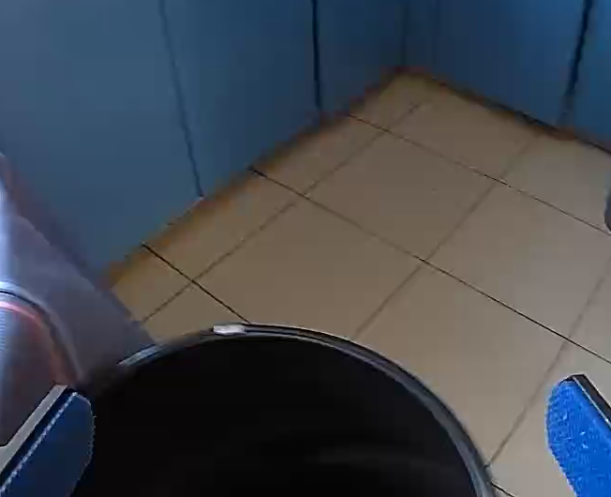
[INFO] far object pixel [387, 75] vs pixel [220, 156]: Pixel [387, 75].
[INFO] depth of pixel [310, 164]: 1.220 meters.
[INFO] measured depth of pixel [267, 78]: 1.077 meters.
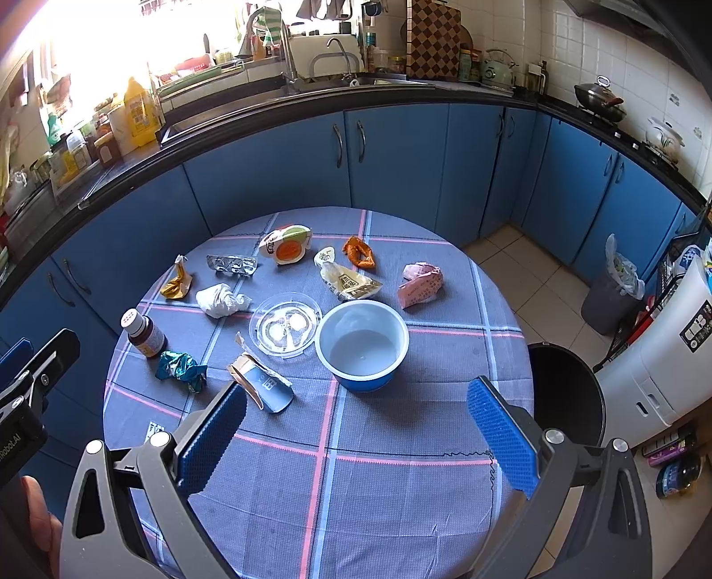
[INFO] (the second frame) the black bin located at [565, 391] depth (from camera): 0.355 meters.
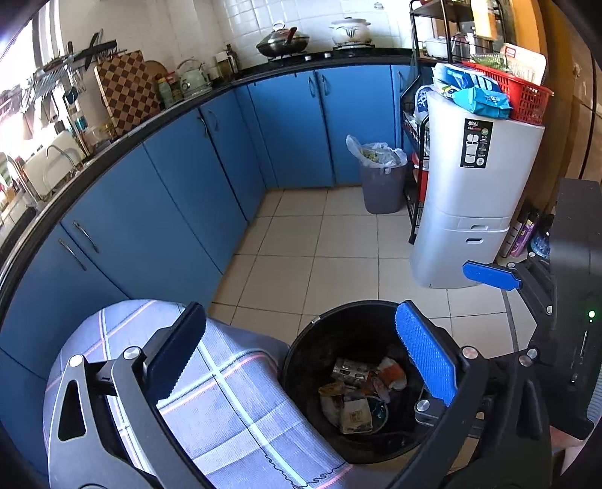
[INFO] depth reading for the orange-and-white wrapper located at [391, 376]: 0.388 meters.
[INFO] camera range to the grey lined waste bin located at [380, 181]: 1.022 meters.
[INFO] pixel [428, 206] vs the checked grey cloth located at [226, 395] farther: Pixel [428, 206].
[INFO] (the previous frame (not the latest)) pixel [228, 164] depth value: 0.454 meters.
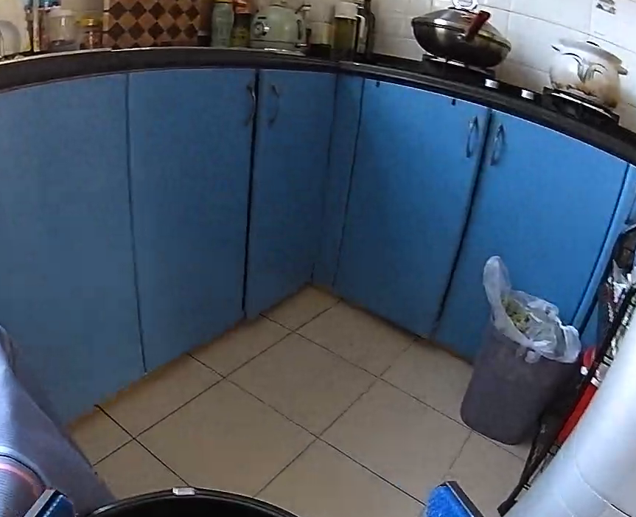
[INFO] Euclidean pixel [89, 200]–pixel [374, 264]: 0.876 meters.
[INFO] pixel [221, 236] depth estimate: 1.078 meters.
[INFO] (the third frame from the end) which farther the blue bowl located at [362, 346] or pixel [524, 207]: Pixel [524, 207].
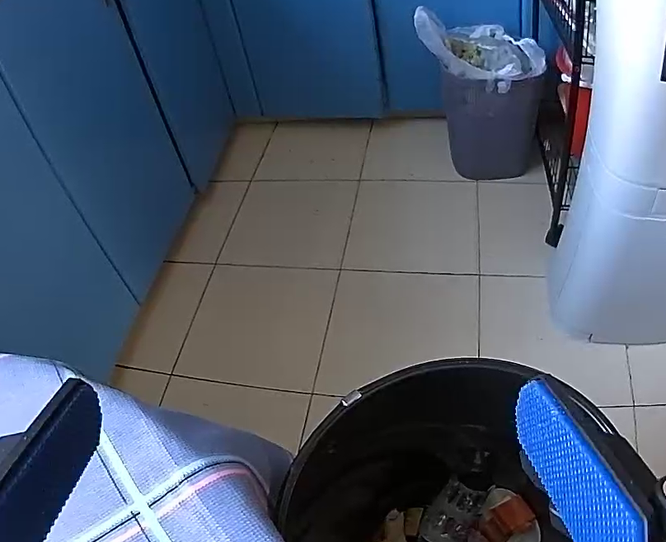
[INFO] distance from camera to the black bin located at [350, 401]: 0.308 meters.
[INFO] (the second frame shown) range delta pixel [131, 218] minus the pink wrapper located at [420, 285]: 0.071 meters.
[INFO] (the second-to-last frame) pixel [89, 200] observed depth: 0.732 meters.
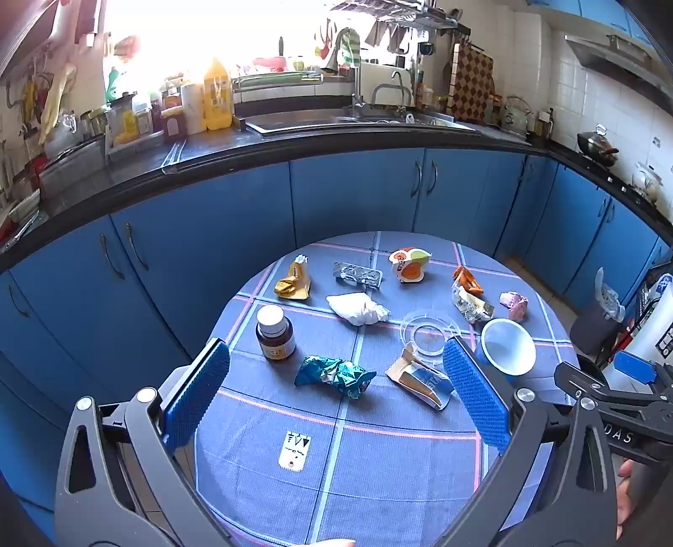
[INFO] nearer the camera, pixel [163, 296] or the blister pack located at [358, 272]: The blister pack located at [358, 272].
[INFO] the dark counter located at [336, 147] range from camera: 0.493 meters.
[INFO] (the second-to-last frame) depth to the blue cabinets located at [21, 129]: 0.663 meters.
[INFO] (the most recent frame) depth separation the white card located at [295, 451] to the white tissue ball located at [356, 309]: 0.118 meters.
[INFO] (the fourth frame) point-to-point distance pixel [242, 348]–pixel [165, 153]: 0.595 meters.
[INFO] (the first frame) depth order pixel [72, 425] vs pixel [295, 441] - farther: Pixel [295, 441].
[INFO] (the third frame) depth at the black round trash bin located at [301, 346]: 0.286 meters.
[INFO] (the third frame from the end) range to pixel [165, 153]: 0.849 meters.
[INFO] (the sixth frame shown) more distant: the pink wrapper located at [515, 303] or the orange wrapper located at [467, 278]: The orange wrapper.
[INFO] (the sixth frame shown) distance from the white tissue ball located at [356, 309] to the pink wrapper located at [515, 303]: 0.259 meters.
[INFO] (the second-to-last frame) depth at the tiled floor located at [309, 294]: 1.055 meters.
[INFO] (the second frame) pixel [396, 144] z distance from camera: 0.648 meters.
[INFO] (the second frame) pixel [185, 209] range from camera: 0.459 meters.
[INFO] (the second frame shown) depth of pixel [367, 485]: 0.203 meters.
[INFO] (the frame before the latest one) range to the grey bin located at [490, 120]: 1.053 meters.
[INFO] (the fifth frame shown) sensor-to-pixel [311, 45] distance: 1.238 meters.
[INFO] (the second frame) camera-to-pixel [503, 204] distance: 1.195 meters.
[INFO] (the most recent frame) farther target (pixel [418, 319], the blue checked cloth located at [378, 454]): Pixel [418, 319].
